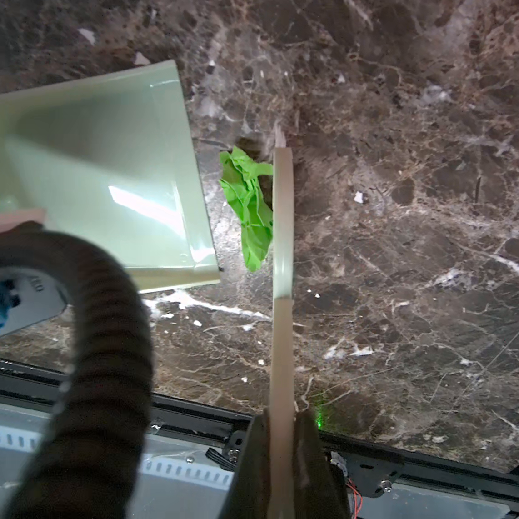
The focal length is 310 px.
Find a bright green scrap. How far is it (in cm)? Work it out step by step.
Pixel: (248, 200)
Opposite edges: (245, 152), (247, 269)
Span in the image = sqrt((247 - 245)^2 + (269 - 152)^2) = 117 px
Actual span ≈ 7.4 cm
Distance from the camera = focal length * actual span / span in the image = 310 * 7.4 / 117 = 19.6 cm
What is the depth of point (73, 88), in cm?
17.4
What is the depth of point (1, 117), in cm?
18.1
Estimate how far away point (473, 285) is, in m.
0.24
